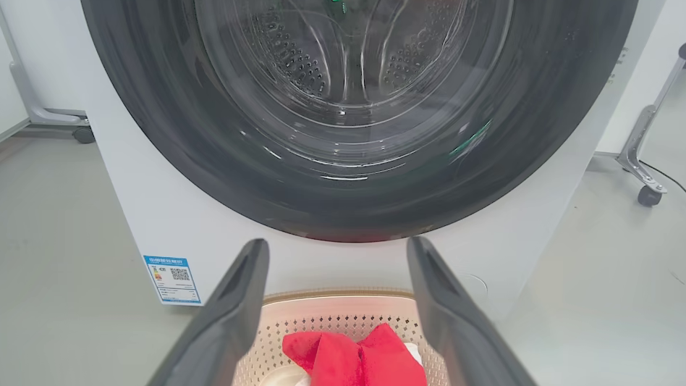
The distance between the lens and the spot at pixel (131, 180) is 41.0cm.
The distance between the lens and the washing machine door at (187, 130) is 35.0cm.
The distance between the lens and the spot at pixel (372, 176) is 39.1cm.
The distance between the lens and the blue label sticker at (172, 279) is 51.5cm.
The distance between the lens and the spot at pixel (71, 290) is 53.5cm.
